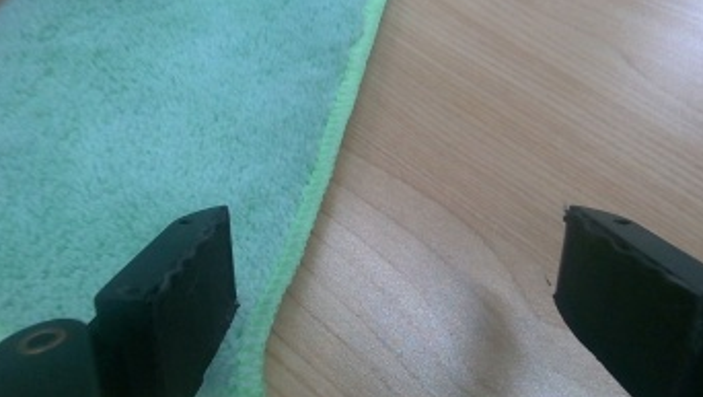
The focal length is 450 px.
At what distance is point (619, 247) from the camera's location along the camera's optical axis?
7.6cm

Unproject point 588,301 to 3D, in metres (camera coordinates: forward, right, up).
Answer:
(0.083, 0.045, -0.019)

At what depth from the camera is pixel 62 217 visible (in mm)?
117

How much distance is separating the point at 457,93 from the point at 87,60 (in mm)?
131

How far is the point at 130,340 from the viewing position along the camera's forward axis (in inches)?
2.42

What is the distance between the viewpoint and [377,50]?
0.170 m

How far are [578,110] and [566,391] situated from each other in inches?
3.77

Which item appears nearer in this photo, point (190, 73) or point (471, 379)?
point (471, 379)

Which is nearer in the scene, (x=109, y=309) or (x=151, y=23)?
(x=109, y=309)

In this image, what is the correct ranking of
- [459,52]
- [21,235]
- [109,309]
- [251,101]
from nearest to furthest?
[109,309] < [21,235] < [251,101] < [459,52]

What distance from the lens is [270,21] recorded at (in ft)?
0.551

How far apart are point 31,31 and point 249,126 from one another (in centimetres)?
9.7

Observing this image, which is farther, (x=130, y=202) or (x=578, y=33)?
(x=578, y=33)

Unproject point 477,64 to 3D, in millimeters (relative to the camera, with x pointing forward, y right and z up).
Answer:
(167, 47, 50)

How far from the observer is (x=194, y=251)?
75 millimetres

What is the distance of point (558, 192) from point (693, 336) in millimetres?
87

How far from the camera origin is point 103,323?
6.1 cm

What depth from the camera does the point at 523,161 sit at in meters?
0.148

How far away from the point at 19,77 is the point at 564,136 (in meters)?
0.186

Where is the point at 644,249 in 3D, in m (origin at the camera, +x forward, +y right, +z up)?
(0.072, 0.048, -0.008)

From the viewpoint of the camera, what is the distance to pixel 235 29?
0.166m

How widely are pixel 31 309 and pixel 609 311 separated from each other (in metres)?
0.121

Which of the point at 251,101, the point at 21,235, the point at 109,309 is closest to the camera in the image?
the point at 109,309
